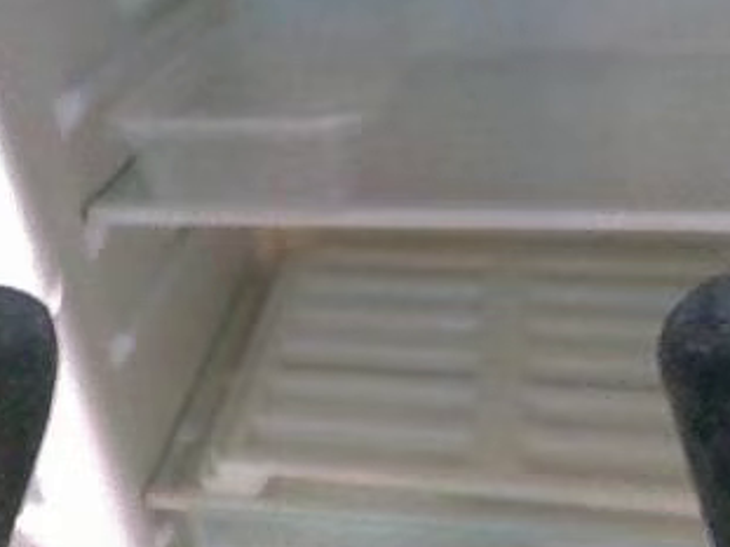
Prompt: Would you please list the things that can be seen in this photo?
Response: There are pale shelves, a ridged pale panel, a light side wall and two dark gripper fingers.

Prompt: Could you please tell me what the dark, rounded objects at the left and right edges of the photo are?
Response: The gripper's fingers

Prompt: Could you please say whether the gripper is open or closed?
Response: The gripper is open.

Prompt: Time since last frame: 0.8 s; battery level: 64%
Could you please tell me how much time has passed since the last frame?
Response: 0.8 s

Prompt: Not the pixel distance, the real one: how far is point x=90, y=470 from the spot near x=477, y=367? Answer in cm. Answer in JSON.
Response: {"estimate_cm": 23.0}

